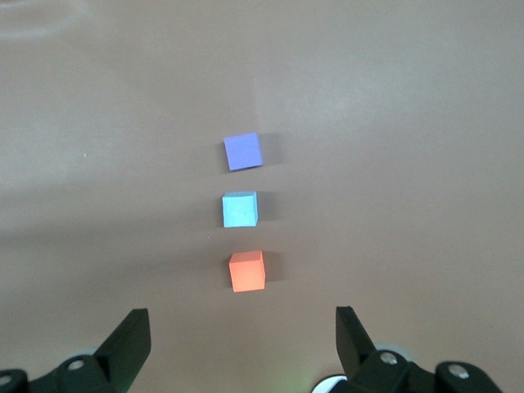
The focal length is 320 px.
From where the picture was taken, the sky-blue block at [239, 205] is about 59.6 centimeters away.
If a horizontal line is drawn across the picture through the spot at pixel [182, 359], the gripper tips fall above it.
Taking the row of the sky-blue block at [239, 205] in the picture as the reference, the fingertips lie below it.
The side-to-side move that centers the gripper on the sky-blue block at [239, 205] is 3.1 centimeters left.
